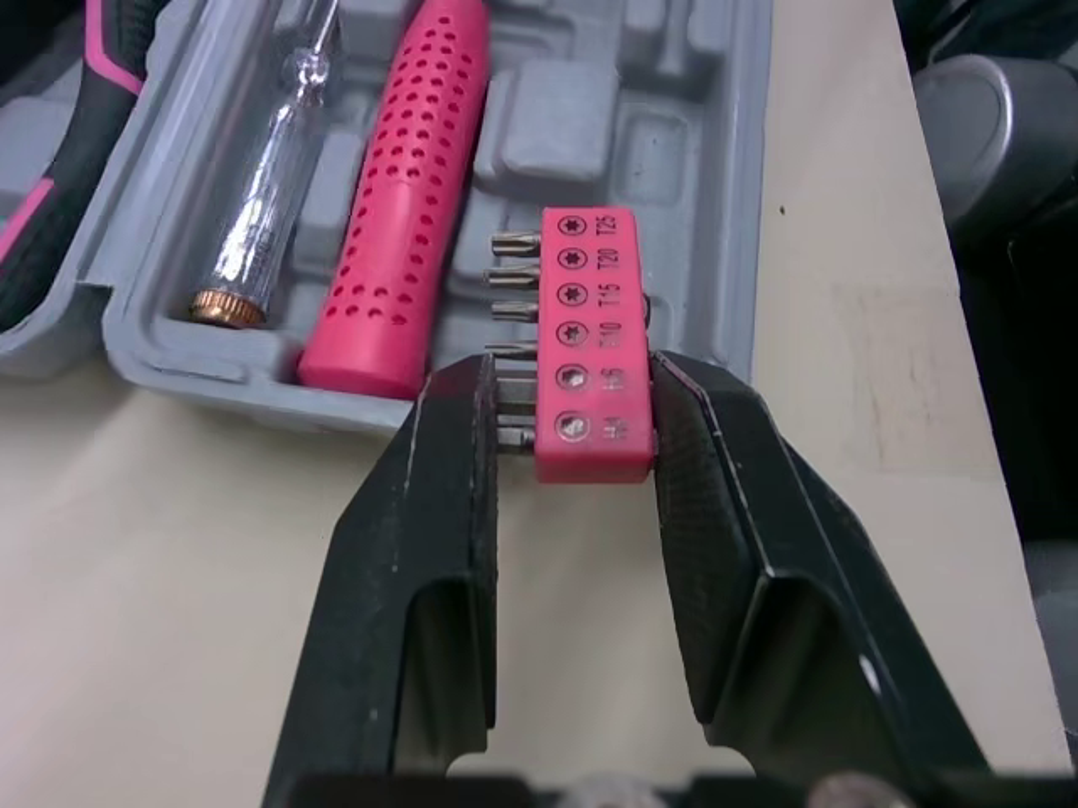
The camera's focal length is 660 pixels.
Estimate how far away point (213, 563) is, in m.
0.124
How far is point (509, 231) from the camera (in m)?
0.132
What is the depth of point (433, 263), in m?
0.128
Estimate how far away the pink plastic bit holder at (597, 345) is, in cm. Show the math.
Real size: about 1.7 cm
Opposite edges: (538, 345), (647, 345)
Apparent size = 647 - 538 = 109 px
Distance = focal length * real size / apparent size = 660 * 1.7 / 109 = 10.3 cm
